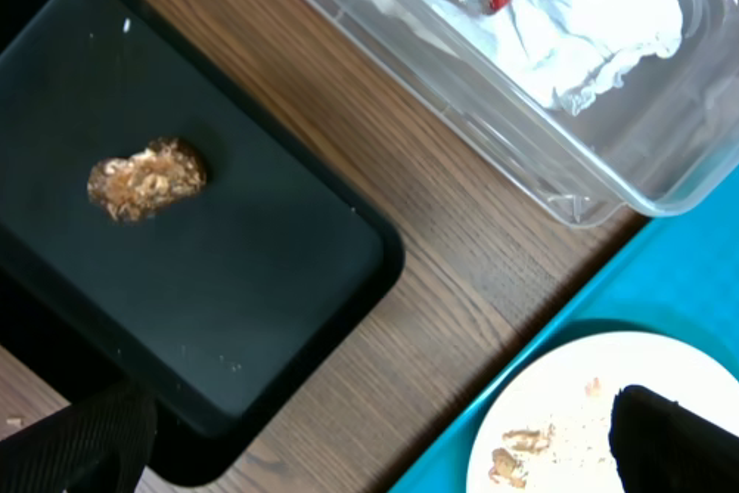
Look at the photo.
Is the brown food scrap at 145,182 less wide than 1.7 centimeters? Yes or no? No.
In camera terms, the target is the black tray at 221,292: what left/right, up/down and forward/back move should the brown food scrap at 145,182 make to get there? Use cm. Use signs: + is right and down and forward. (3.6, 6.6, 2.4)
